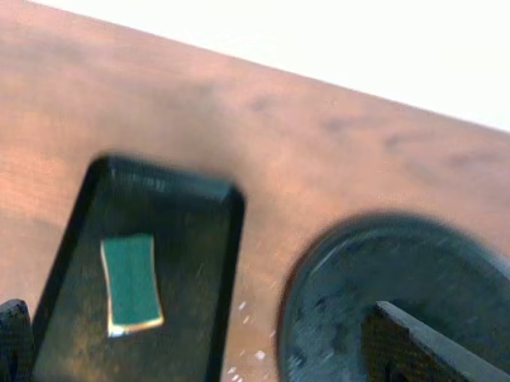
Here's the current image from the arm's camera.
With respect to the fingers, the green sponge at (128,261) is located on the left.
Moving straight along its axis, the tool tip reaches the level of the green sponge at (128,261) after 27.9 centimeters.
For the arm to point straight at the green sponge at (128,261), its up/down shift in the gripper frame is 19.7 centimeters down.
